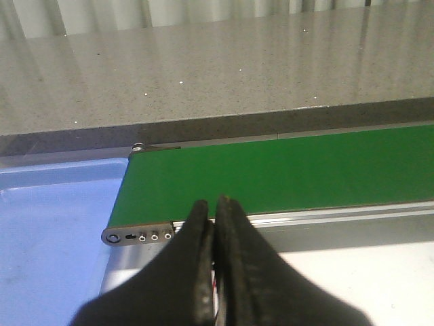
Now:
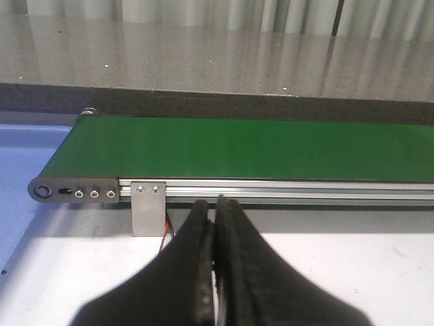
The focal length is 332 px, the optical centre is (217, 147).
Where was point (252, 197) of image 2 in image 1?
[290, 225]
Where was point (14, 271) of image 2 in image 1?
hidden
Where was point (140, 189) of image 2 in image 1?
hidden
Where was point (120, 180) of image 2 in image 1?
[174, 223]
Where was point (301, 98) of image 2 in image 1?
[332, 107]
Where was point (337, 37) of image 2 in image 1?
[371, 9]
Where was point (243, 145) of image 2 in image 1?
[278, 170]
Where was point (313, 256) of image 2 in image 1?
[352, 273]
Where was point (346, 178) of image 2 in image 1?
[379, 201]
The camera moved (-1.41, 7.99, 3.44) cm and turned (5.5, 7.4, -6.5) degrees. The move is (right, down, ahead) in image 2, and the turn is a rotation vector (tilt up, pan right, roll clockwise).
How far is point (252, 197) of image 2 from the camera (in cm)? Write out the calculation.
In image 1: (290, 225)
Lens distortion: small
Corrected for the turn = (290, 225) rotated by (-5.5, -7.4, 6.5) degrees = (236, 263)
Shift in y = 263 - 197 = 66 px
Pixels from centre = 263 - 147 = 116 px
Depth = (focal length · move down - pixels from centre · move ahead) / shift = (332 · 7.99 - 116 · 3.44) / 66 = (2652.68 - 399.04) / 66 = 2253.64 / 66 = 34.1 cm
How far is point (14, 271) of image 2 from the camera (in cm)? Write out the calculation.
In image 1: hidden, so can't triangulate
Estimated depth ≈ 30.1 cm
